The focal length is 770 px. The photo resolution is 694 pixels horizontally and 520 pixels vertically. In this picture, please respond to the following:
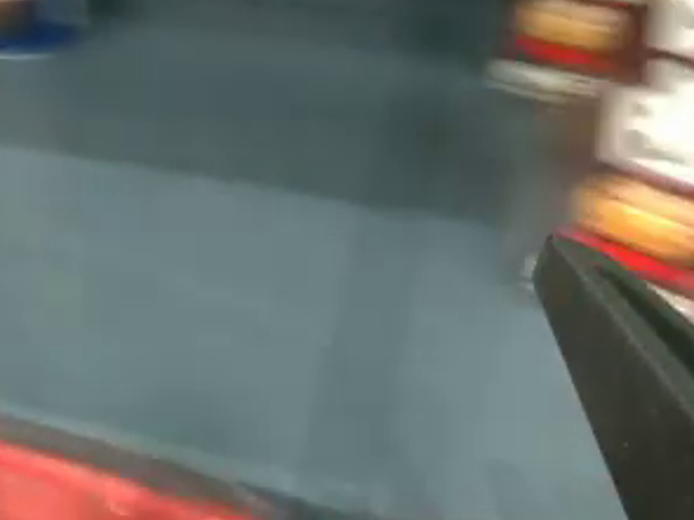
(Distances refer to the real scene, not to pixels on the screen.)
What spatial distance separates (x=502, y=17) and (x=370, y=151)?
0.14 metres

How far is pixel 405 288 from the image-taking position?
0.918ft

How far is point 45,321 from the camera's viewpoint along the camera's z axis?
240 millimetres

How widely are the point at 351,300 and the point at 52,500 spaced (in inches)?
4.71

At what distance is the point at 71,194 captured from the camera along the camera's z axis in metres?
0.30

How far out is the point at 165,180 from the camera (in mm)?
314

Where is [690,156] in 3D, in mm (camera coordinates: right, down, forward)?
(103, -32, 262)

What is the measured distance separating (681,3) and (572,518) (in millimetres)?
143

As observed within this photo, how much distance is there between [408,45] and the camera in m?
0.45

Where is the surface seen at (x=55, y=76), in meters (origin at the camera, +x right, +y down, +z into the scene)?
(-0.147, -0.094, 0.374)

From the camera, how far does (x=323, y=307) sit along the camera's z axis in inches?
10.46

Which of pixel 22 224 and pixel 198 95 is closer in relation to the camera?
pixel 22 224

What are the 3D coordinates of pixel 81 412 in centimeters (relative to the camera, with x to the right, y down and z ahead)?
(-7.6, 4.4, 21.2)

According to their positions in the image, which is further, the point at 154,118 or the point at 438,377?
the point at 154,118

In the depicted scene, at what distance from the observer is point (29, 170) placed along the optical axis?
0.31m

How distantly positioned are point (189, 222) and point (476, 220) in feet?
0.37

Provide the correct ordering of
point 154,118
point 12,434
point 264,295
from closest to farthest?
point 12,434 → point 264,295 → point 154,118

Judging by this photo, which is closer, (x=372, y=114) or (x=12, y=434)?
(x=12, y=434)

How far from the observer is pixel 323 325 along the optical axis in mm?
258

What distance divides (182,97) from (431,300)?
17.3cm

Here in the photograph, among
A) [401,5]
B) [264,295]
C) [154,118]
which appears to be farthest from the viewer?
[401,5]

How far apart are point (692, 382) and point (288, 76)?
1.079ft

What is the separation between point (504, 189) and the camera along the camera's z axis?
33.9 centimetres
